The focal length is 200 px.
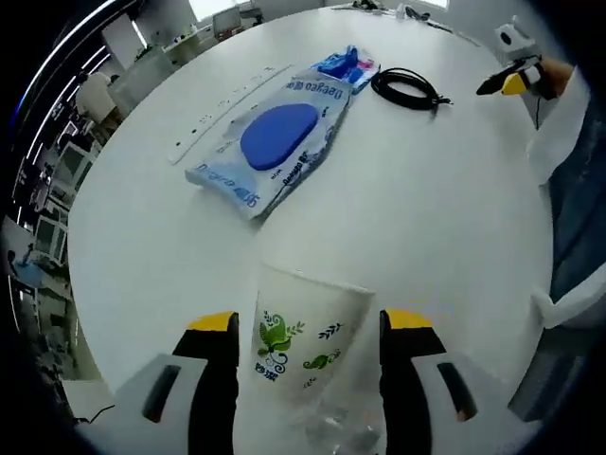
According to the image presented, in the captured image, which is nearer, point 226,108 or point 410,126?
point 410,126

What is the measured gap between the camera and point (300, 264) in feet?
0.543

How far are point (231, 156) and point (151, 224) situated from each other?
0.480 feet

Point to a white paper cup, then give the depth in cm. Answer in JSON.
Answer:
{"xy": [309, 347], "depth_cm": 9.1}

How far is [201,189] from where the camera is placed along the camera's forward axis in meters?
0.211

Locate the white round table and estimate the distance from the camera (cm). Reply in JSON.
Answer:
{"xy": [436, 218], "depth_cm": 16.4}

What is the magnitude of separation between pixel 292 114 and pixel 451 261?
23.6 cm

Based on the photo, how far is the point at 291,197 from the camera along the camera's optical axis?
189 millimetres

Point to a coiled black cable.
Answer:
(409, 89)

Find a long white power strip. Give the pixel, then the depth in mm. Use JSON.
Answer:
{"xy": [222, 105], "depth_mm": 275}

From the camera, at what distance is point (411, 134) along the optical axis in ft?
0.665

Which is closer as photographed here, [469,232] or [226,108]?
[469,232]

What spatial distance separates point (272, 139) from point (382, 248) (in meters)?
0.159

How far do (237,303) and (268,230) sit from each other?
7.3 centimetres

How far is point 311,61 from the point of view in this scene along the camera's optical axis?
0.301m

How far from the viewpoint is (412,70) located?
0.265 m

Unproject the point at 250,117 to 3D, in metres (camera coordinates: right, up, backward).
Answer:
(-0.077, 0.140, -0.224)

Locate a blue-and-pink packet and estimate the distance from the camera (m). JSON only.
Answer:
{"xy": [345, 65], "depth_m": 0.246}

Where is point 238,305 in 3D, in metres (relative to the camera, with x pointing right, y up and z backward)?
(-0.064, -0.071, -0.159)

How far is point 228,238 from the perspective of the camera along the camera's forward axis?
0.601 ft

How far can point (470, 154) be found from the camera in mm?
184

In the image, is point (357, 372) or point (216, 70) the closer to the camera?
point (357, 372)
